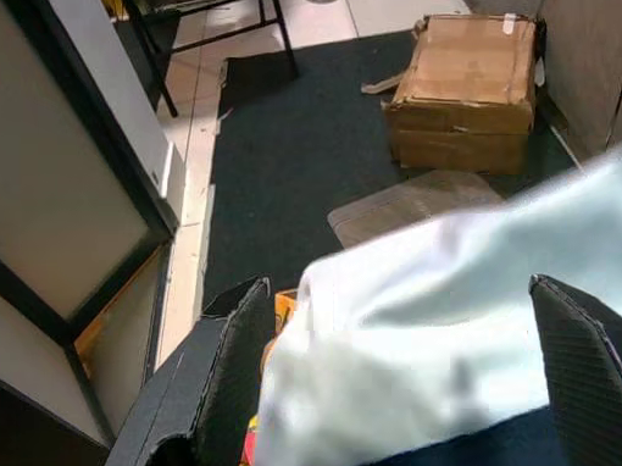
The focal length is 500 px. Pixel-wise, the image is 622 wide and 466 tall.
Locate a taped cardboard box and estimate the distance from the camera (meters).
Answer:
(466, 88), 0.965 meters

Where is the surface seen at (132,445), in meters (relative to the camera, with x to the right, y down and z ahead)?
(-0.024, 0.029, 0.068)

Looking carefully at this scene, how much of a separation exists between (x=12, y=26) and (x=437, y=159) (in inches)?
30.77

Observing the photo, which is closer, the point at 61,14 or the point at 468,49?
the point at 61,14

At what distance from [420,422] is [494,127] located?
2.966 feet

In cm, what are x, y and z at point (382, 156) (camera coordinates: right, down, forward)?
(16.4, -17.4, 113.0)

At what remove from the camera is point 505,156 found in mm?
990

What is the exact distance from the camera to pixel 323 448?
158 millimetres

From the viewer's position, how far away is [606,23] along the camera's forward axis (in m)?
0.83

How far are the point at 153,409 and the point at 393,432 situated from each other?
0.322ft

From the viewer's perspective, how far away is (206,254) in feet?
3.43

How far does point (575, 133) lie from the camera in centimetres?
100.4

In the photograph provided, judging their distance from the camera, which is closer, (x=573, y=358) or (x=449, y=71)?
(x=573, y=358)

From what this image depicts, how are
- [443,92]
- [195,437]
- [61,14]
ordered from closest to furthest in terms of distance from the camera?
[195,437] → [61,14] → [443,92]

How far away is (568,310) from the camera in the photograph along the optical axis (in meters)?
0.09

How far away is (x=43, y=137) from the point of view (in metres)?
0.83

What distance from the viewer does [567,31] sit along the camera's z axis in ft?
3.15

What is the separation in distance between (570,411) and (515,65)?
1028mm

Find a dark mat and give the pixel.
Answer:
(309,159)
